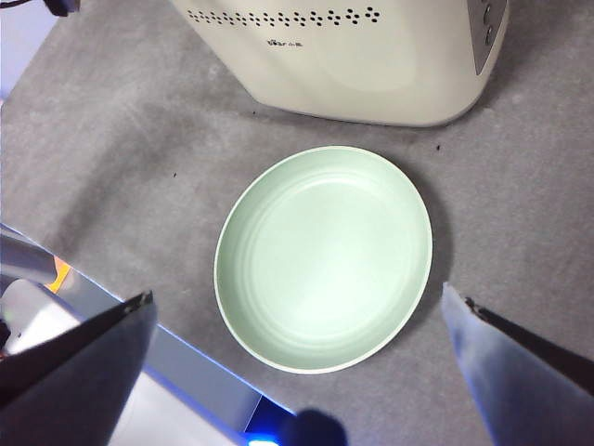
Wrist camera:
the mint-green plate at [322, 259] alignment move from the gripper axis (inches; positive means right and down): [0.7, 3.8]
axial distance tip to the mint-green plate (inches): 8.8
